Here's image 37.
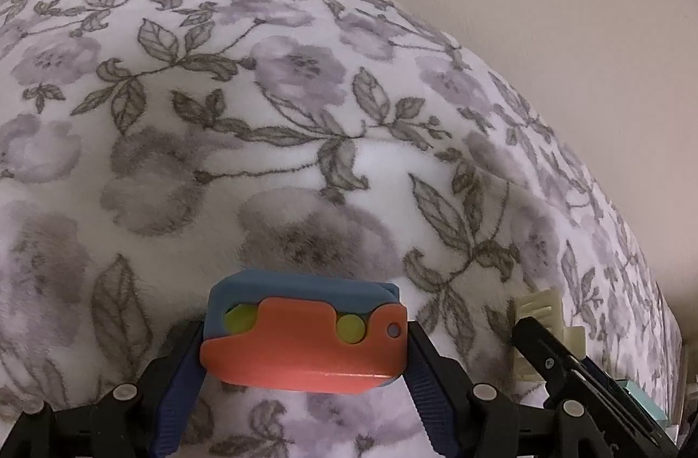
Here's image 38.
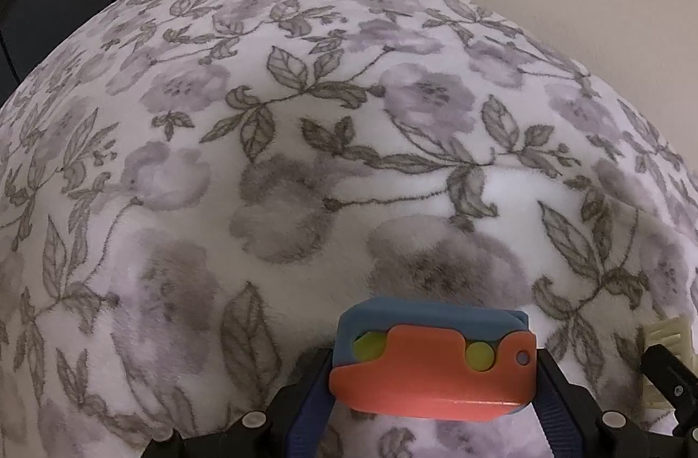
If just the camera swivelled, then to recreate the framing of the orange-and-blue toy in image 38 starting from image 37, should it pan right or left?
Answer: Left.
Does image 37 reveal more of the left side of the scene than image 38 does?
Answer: No.
